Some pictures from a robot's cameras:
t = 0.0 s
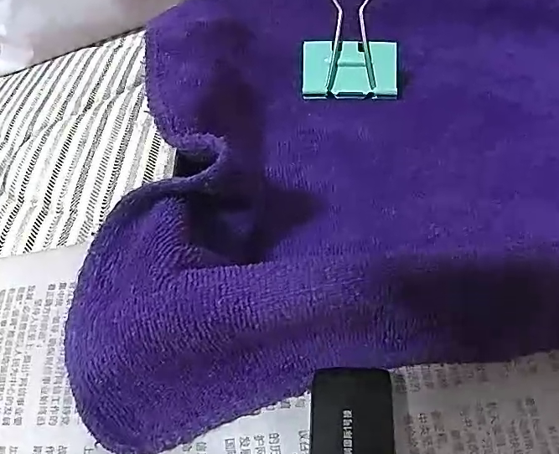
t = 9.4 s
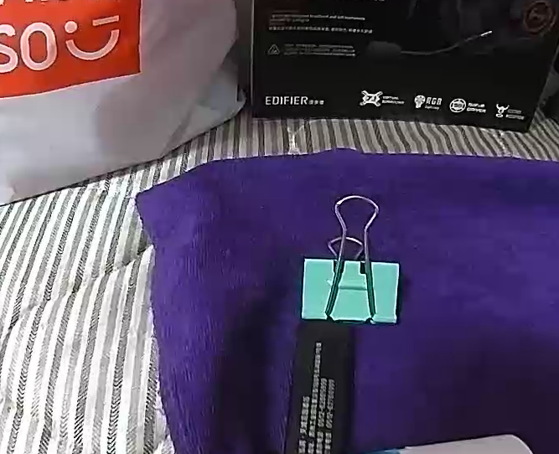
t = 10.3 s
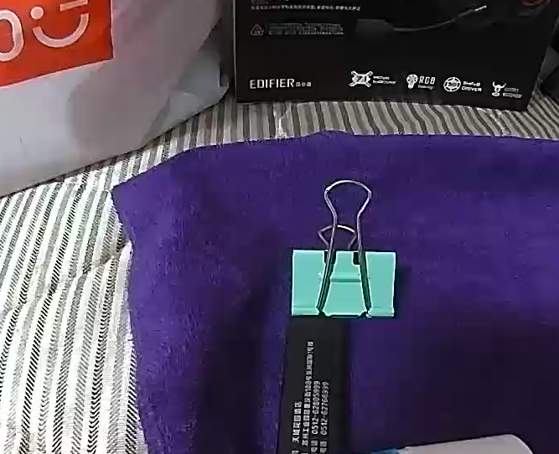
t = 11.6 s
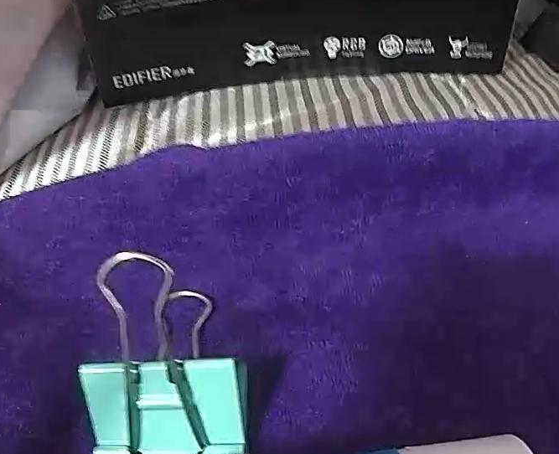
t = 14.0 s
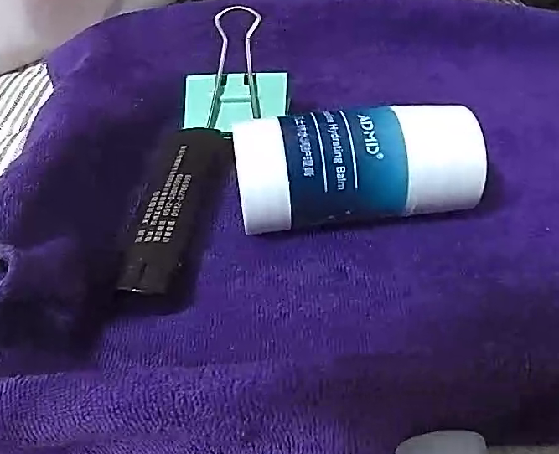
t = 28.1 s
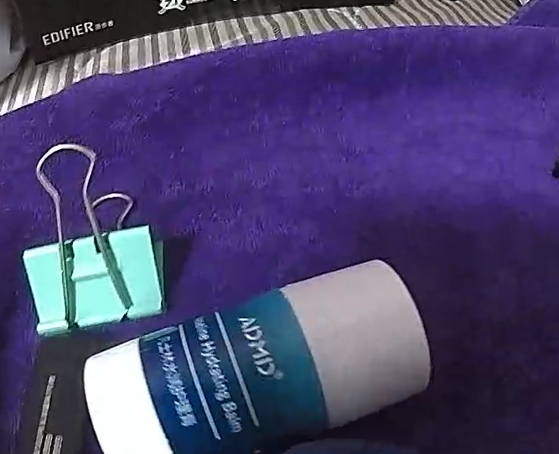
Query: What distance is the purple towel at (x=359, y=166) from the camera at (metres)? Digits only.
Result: 0.188
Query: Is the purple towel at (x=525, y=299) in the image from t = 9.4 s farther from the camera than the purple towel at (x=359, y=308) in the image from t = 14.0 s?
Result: yep
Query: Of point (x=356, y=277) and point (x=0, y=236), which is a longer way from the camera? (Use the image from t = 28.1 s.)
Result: point (x=0, y=236)
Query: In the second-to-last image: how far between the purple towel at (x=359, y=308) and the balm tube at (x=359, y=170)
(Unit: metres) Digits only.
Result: 0.040
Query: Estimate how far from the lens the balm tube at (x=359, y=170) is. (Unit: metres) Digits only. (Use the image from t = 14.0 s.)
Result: 0.147
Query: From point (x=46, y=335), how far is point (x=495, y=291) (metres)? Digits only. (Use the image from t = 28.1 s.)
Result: 0.141
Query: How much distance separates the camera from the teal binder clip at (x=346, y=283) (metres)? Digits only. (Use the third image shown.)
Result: 0.204
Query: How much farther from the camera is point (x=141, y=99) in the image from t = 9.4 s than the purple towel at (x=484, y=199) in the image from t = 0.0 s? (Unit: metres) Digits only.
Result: 0.098
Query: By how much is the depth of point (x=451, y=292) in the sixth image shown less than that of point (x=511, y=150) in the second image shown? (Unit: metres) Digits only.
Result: 0.193
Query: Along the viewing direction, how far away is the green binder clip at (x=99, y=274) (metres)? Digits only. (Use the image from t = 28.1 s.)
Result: 0.145
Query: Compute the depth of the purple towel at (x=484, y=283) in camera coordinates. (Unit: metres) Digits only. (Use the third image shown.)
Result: 0.219
